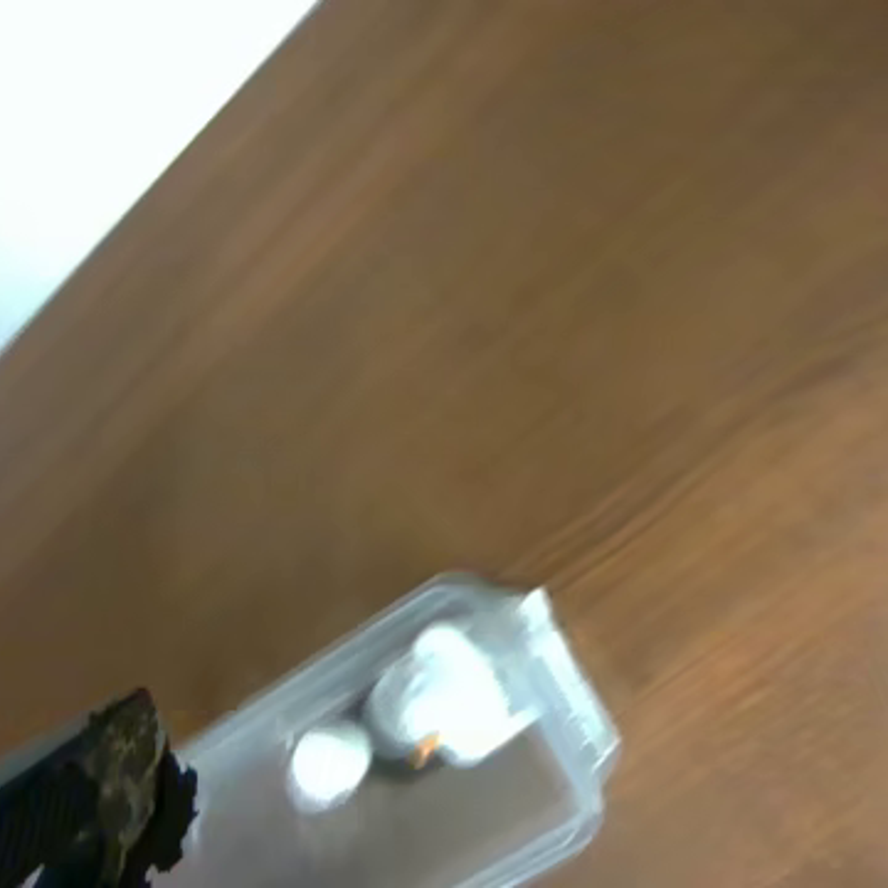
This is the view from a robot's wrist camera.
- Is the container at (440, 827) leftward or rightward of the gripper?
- Left.
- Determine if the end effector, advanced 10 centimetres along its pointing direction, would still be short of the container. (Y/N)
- Y.
